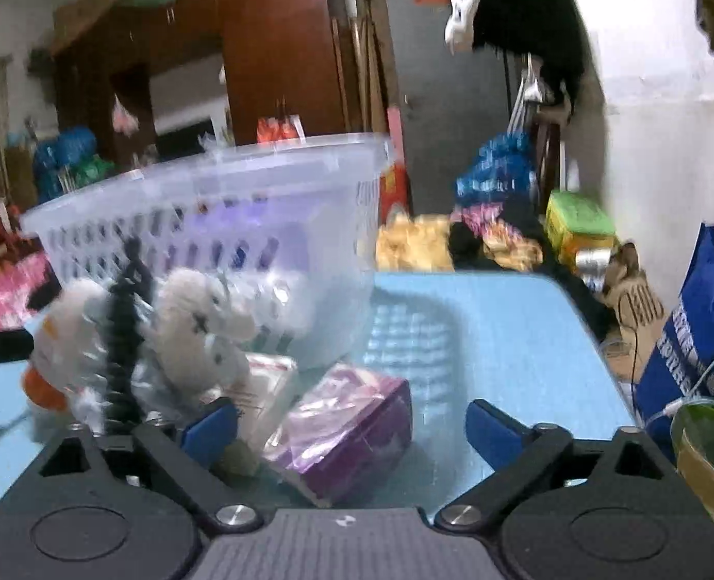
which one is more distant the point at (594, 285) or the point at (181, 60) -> point at (181, 60)
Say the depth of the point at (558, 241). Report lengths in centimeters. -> 97.2
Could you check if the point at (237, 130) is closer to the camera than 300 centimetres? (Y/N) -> Y
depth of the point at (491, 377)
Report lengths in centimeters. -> 20.9
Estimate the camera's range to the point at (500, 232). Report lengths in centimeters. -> 107.0
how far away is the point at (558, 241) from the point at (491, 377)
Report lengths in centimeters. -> 92.3
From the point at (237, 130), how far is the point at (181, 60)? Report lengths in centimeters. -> 98.9
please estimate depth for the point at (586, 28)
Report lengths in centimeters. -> 82.4
